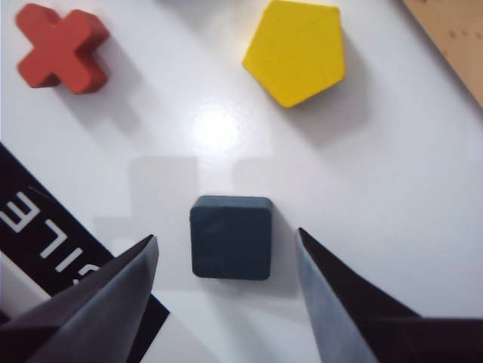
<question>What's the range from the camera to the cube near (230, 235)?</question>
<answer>About 13.5 centimetres</answer>
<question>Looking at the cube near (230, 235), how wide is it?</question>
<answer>About 3.2 centimetres</answer>
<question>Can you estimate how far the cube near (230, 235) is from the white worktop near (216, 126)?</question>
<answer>About 4.3 centimetres</answer>
